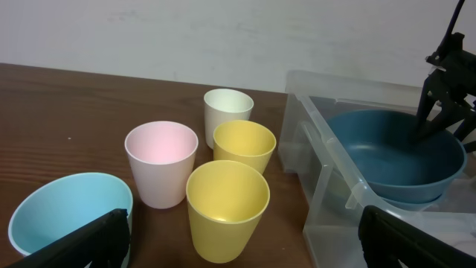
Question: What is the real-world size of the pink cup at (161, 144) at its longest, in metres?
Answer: Approximately 0.100 metres

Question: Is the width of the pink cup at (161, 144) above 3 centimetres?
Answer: Yes

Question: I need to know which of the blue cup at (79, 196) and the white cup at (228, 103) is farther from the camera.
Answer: The white cup

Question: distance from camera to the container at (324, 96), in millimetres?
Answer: Approximately 387 millimetres

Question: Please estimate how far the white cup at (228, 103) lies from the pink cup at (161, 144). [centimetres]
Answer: Approximately 13.7 centimetres

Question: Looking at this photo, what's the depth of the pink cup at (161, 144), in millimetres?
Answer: Approximately 295 millimetres

